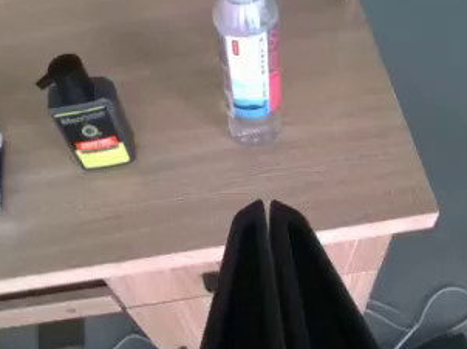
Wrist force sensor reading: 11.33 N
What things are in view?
Black pump bottle, clear plastic bottle, wooden desk, white cables, gripper fingers
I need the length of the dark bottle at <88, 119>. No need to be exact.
13cm
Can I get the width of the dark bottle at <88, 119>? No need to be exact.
7cm
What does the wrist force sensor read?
11.33 N
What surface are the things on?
They are on a wooden desk with a brownish-grey wood-grain top.
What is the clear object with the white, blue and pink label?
It is a transparent plastic drink bottle.
